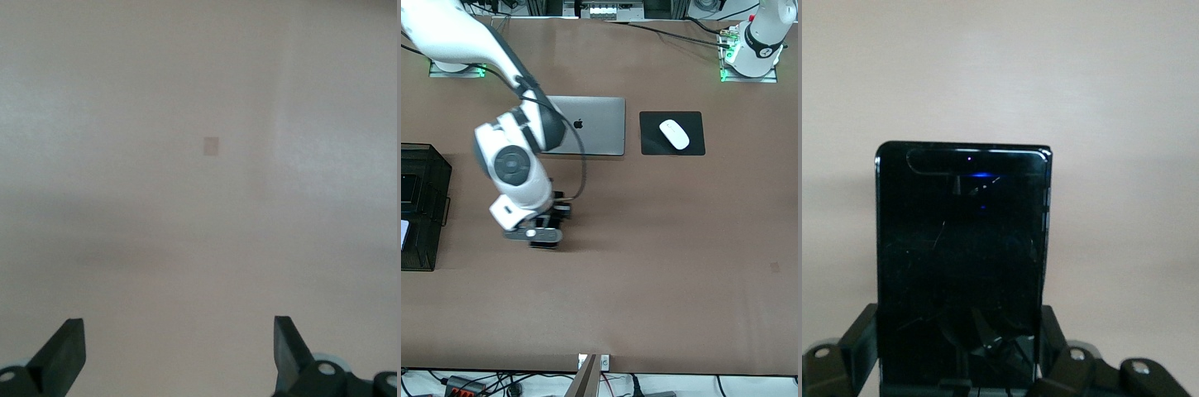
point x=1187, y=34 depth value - 27 cm
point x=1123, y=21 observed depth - 27 cm
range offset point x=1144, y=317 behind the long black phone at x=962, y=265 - 18 cm
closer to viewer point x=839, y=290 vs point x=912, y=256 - point x=912, y=256
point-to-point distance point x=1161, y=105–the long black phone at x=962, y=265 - 24 cm
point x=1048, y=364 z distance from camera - 13 cm
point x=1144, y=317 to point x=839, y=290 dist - 29 cm
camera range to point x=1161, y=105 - 28 cm
